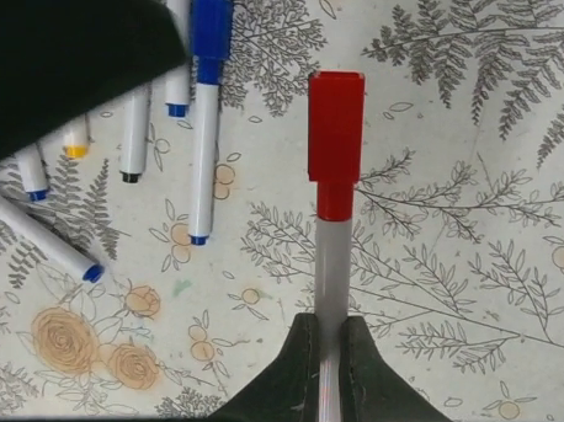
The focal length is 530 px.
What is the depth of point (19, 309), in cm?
28.4
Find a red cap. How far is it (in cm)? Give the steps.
Pixel: (336, 86)
Edges: (333, 220), (337, 72)
Span in the image = sqrt((337 - 333)^2 + (220 - 72)^2) = 148 px
Real span: about 3.4 cm
Depth = focal length * real span / span in the image = 530 * 3.4 / 148 = 12.2 cm
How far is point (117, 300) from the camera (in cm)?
27.0
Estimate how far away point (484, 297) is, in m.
0.23
